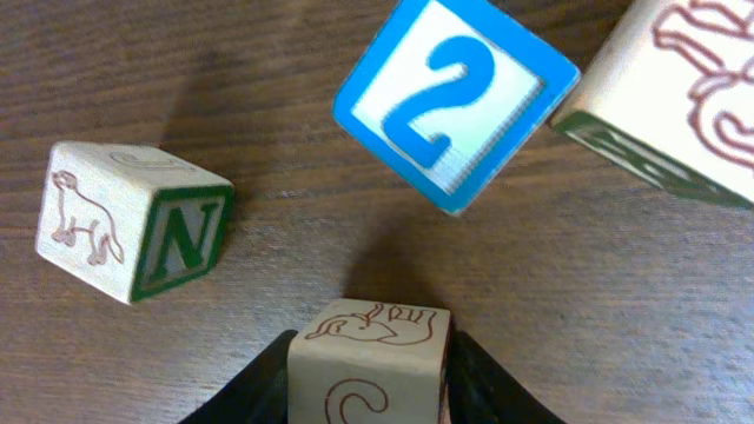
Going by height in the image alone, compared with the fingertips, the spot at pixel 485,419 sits lower.
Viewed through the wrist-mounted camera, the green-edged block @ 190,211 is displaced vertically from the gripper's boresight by 3.1 centimetres up.
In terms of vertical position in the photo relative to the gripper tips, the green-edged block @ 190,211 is further up.
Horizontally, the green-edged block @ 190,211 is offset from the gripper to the left.
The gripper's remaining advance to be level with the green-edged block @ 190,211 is 1.5 centimetres.
